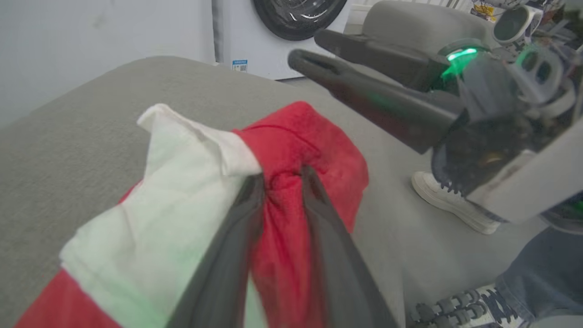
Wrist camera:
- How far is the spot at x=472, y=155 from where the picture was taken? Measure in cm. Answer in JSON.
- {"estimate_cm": 10.2}
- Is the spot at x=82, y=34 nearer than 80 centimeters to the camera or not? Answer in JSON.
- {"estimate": true}
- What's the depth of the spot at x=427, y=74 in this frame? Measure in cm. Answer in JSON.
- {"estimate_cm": 14.4}
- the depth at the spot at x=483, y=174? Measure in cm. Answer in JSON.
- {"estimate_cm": 10.1}
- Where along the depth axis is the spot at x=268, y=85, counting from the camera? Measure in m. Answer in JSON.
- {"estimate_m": 0.434}
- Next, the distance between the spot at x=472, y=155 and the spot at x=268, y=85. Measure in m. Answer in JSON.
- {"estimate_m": 0.381}
